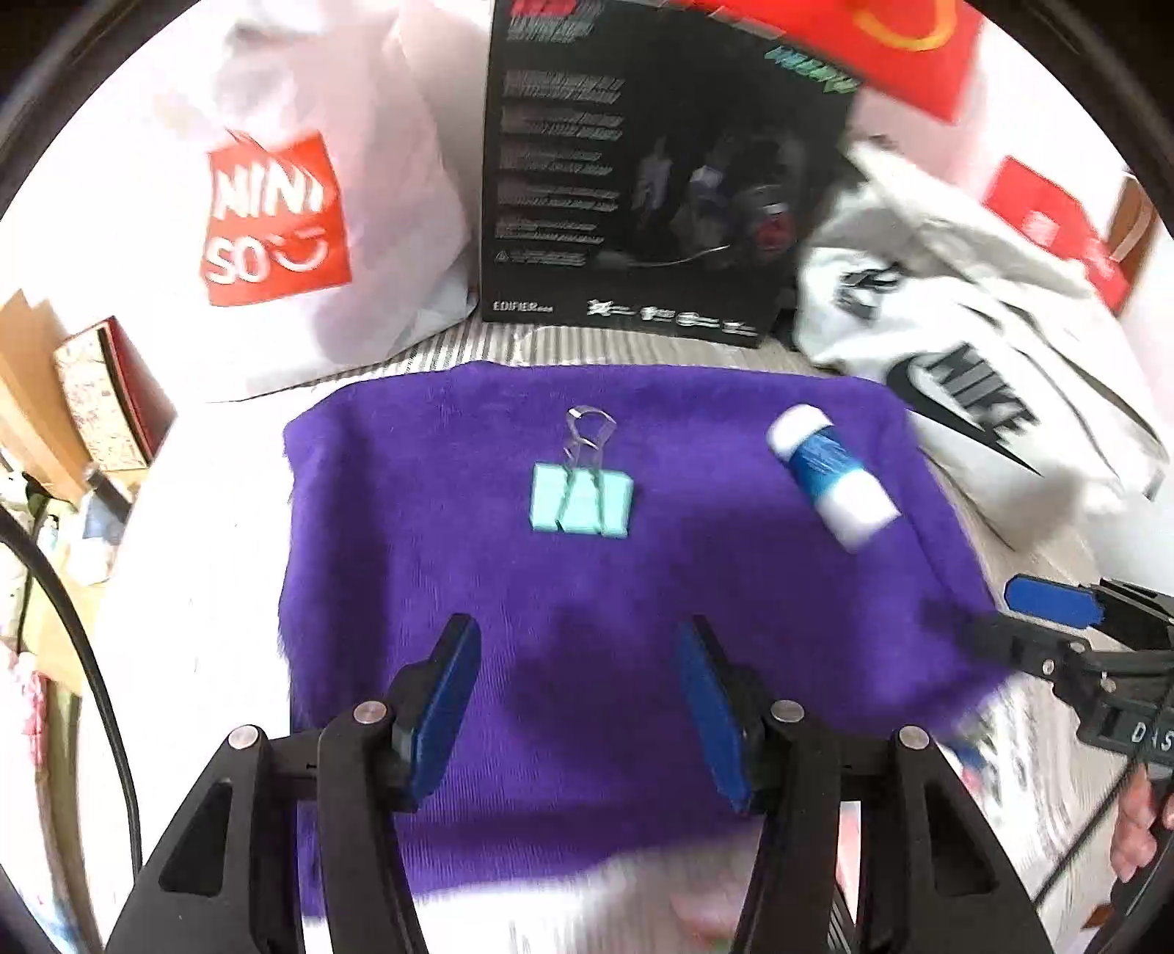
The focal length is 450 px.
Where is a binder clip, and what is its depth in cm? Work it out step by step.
Location: (577, 494)
Edges: (535, 465), (626, 474)
Apparent span = √((626 - 535)² + (474 - 465)²) = 91 px
Actual span ≈ 3.9 cm
Depth = focal length × actual span / apparent span = 450 × 3.9 / 91 = 19.3 cm
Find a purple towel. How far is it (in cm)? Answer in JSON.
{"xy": [577, 763], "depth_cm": 14.6}
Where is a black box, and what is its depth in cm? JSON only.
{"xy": [662, 150], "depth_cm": 18.8}
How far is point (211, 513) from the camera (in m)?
0.188
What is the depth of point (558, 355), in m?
0.280
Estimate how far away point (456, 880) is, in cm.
11.5
